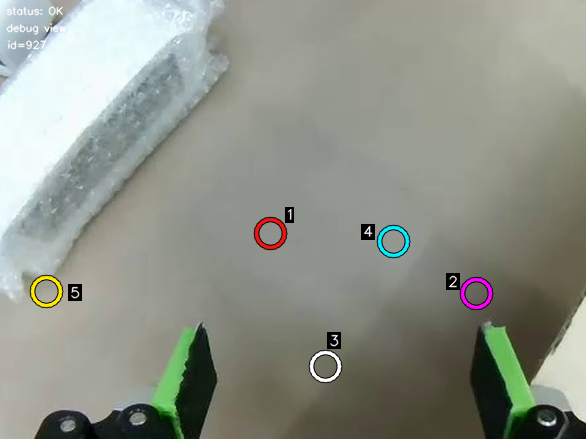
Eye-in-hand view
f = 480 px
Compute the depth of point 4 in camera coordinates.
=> Approximately 25.7 centimetres
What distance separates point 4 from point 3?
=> Approximately 7.7 centimetres
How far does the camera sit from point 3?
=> Approximately 24.7 centimetres
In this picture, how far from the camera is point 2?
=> Approximately 25.6 centimetres
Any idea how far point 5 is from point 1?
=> Approximately 13.2 centimetres
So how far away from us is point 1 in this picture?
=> Approximately 25.5 centimetres
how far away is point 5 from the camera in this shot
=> Approximately 24.4 centimetres
